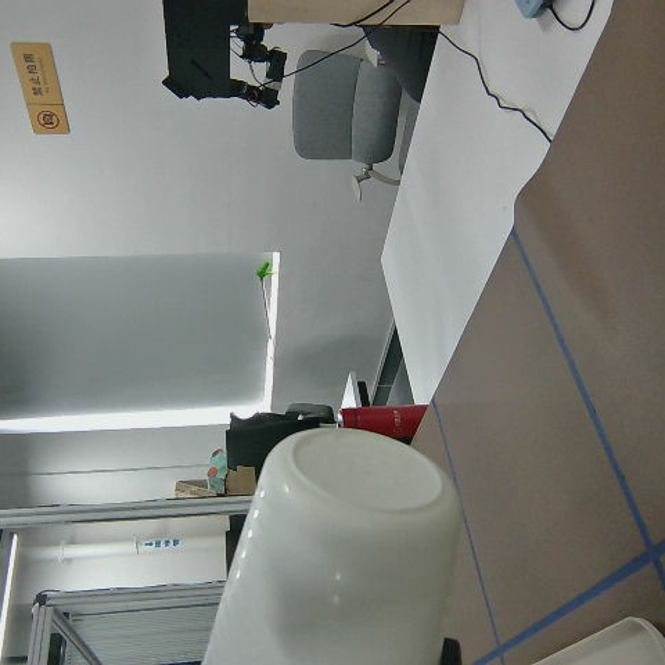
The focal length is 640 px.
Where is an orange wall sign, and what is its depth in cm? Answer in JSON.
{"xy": [46, 90], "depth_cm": 259.5}
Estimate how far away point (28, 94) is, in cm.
259.9
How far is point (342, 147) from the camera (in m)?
2.664
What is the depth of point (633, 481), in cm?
56.9
